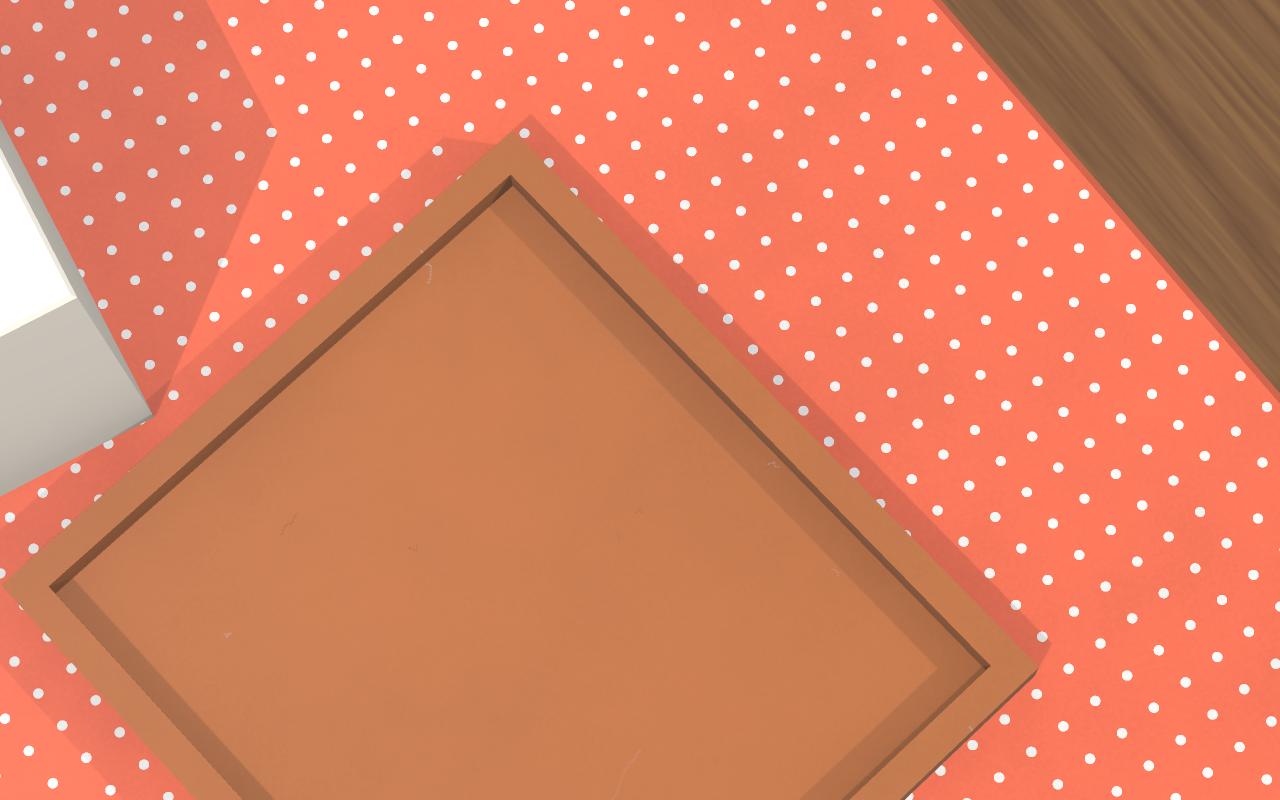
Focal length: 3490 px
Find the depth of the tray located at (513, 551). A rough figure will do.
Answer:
Roughly 68 cm.
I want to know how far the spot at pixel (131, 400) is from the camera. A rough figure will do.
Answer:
That's 68 cm.
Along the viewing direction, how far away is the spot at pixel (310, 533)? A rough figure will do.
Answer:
I'd estimate 69 cm.
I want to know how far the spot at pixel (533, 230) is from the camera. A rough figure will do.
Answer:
Depth: 70 cm.
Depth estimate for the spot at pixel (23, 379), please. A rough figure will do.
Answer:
The camera is 64 cm from the spot at pixel (23, 379).
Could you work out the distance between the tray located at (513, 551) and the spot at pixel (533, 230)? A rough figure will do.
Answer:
Approximately 7 cm.
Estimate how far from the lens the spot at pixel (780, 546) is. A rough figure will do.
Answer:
I'd estimate 68 cm.
